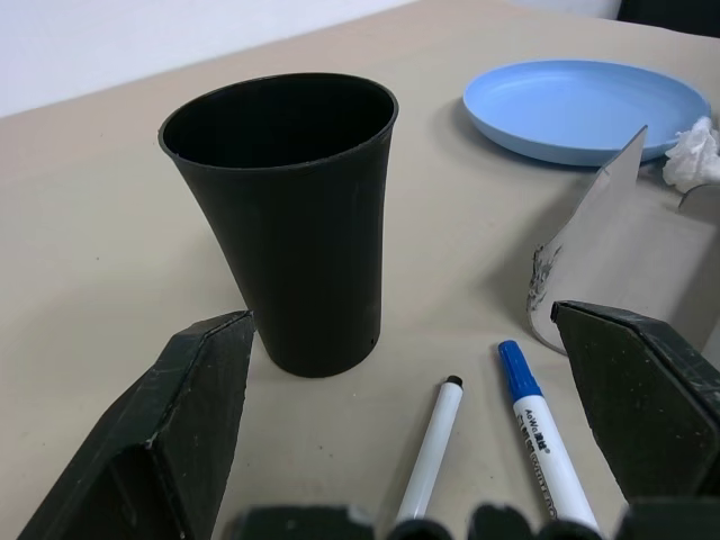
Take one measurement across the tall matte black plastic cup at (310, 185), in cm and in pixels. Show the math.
True span ≈ 11.9 cm
Opposite edges: (255, 78), (381, 320)
Apparent span = sqrt((381 - 255)^2 + (320 - 78)^2) = 273 px
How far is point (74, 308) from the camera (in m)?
0.245
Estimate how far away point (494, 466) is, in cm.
16.7
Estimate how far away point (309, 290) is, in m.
0.169
